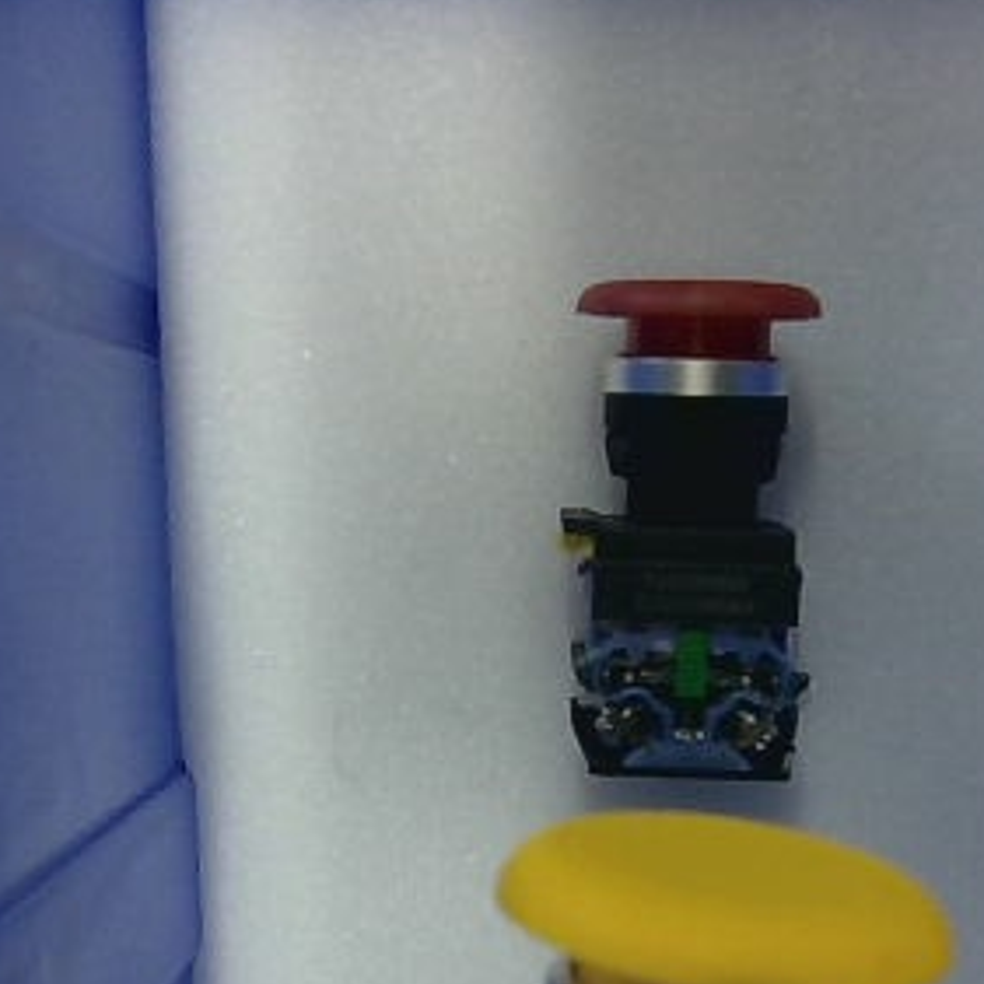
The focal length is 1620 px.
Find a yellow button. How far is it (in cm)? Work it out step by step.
Pixel: (782, 933)
Edge pixels: (501, 898), (952, 958)
Size in pixels = √((952 - 501)² + (958 - 898)²) = 455 px
Real size ≈ 4.3 cm
Depth = focal length · real size / size in pixels = 1620 · 4.3 / 455 = 15.3 cm
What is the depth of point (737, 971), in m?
0.141
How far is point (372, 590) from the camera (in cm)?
28.1
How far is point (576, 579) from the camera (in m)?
0.281
